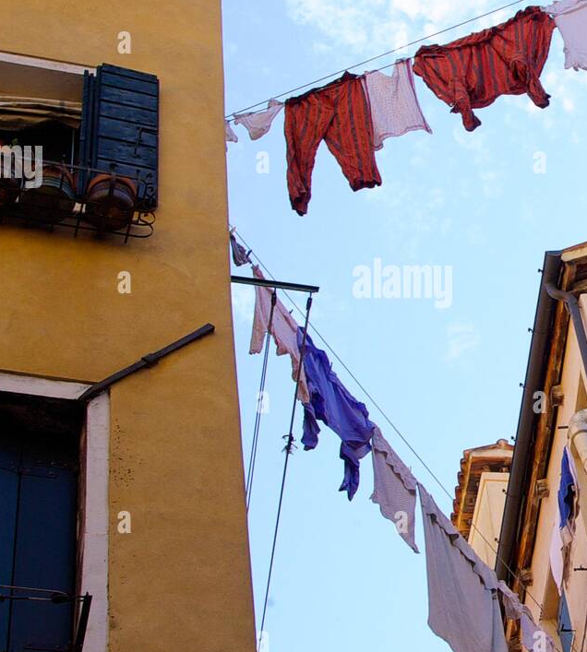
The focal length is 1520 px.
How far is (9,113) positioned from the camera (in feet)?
35.7

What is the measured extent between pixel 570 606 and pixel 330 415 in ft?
26.7

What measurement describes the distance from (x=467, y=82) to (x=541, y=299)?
26.5 ft

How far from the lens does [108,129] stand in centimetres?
1053

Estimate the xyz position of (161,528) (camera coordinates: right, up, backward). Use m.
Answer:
(-0.72, -1.11, -8.43)

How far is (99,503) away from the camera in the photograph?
27.8 feet

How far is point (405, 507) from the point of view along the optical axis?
1075 cm

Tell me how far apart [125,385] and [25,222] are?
1.44 m

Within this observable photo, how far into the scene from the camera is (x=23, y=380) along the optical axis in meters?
8.90

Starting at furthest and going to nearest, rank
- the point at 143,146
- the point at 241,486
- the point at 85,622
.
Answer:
1. the point at 143,146
2. the point at 241,486
3. the point at 85,622

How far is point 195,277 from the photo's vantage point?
9.95 meters

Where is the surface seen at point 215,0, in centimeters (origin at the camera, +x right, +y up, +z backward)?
(-62, 261, -1227)

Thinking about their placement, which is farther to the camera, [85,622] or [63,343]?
[63,343]

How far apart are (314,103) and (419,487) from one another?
3114 millimetres

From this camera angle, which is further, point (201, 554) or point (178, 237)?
point (178, 237)

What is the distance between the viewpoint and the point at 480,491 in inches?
972

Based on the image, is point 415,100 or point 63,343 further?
point 415,100

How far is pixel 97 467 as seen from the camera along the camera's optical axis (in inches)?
339

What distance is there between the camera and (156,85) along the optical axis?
436 inches

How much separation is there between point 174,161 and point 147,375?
211 cm

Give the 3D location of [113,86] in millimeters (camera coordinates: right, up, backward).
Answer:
(-1266, 1690, -10853)

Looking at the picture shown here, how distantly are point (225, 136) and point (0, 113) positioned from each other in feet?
5.24

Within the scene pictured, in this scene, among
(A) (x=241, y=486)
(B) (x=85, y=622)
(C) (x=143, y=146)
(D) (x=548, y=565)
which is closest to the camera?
(B) (x=85, y=622)
